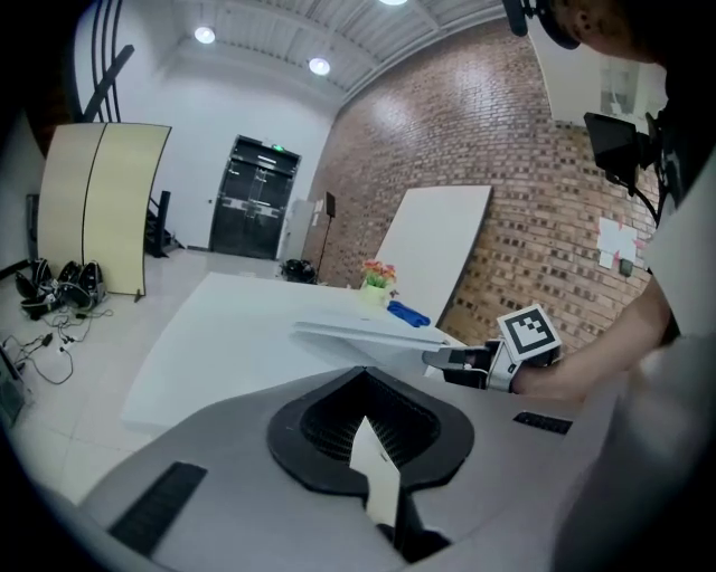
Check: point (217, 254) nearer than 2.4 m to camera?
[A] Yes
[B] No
B
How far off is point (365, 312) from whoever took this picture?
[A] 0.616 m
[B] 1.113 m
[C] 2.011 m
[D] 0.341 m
A
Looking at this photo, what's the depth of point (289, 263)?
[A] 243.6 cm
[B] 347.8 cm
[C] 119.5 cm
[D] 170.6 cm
B
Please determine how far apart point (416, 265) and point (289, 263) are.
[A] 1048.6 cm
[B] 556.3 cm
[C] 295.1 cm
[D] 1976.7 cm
C
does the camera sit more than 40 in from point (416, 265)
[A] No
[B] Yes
B
